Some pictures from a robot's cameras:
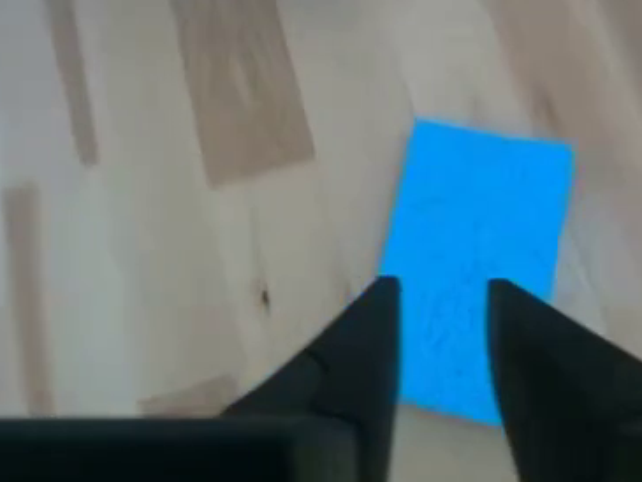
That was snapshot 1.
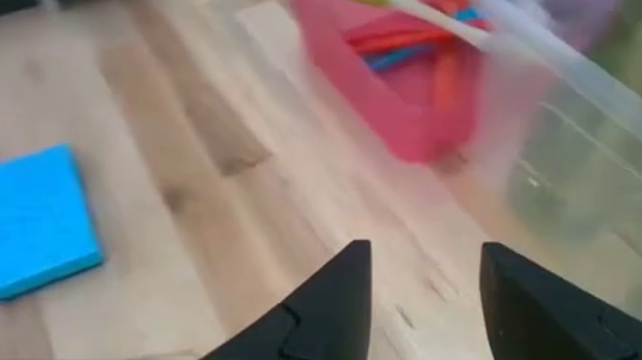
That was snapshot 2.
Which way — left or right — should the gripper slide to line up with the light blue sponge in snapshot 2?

left

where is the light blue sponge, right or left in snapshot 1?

right

